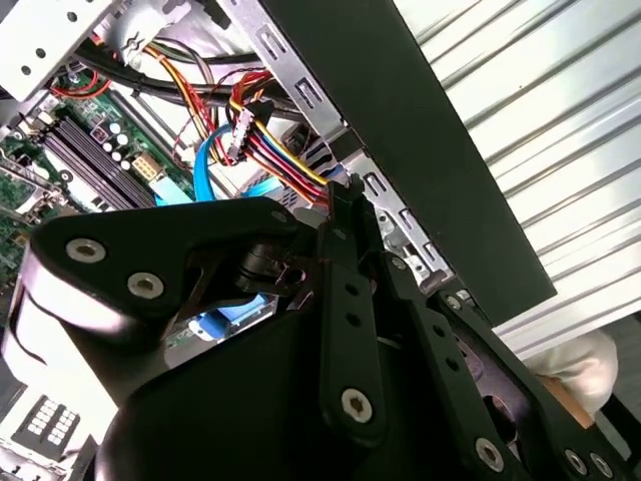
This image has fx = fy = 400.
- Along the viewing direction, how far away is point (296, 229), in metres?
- Point (296, 229) sits about 0.119 m away.
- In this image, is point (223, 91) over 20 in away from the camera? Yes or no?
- No.
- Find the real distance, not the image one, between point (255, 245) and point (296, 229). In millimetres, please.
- Just about 15 mm.
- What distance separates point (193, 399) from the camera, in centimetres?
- Around 6.1 cm.
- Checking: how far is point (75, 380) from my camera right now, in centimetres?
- 7.1 cm or so.
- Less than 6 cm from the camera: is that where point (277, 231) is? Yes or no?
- No.
